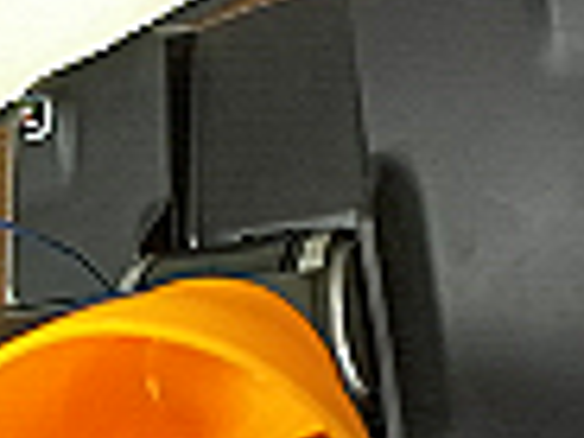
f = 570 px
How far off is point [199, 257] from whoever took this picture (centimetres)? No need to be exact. 42 cm
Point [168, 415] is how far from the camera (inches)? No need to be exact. 7 in
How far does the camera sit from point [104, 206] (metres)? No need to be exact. 0.56 m
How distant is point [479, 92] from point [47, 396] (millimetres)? 369 mm
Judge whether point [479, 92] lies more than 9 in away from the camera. yes
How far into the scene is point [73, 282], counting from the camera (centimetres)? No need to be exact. 57 cm
